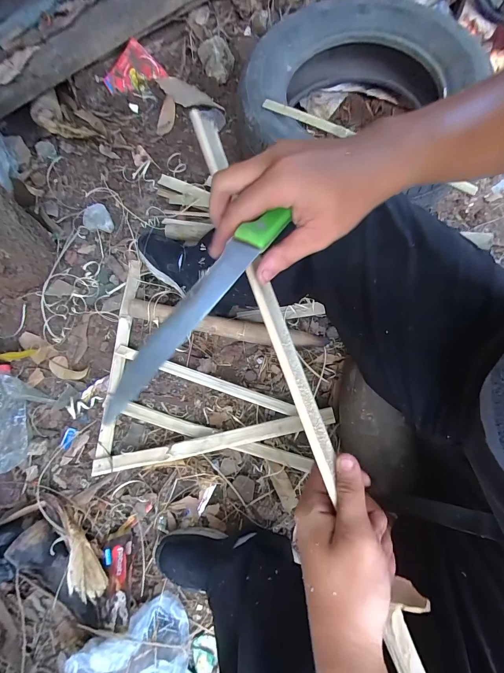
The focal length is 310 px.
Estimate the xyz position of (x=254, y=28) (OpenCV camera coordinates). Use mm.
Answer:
(10, -1033, 1044)

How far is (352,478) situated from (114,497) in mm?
591

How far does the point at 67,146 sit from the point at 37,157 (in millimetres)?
90

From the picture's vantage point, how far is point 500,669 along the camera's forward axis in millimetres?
262

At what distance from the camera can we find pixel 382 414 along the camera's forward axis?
1.609 ft

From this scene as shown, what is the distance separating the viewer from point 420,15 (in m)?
0.808

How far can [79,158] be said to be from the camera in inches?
36.66

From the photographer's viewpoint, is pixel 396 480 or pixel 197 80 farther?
pixel 197 80

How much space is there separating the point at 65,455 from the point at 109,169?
77.0 cm

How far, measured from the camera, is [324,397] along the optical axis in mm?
677

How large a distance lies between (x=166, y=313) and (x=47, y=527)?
1.573 feet

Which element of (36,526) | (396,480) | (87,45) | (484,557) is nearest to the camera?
(484,557)

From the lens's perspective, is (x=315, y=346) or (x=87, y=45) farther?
(x=87, y=45)

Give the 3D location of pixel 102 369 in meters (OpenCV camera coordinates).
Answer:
(-0.350, 0.077, 0.728)

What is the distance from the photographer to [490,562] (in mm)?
312

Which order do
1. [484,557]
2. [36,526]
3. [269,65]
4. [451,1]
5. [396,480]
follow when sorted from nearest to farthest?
[484,557] < [396,480] < [36,526] < [269,65] < [451,1]

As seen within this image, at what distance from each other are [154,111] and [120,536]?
1169 mm

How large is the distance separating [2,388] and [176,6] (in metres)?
1.198

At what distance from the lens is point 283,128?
0.720 m

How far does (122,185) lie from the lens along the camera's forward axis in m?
0.870

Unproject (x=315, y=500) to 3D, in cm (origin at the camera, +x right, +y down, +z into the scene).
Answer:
(4.9, 12.5, 23.8)

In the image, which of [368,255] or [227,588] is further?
[227,588]

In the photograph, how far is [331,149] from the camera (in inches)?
8.31
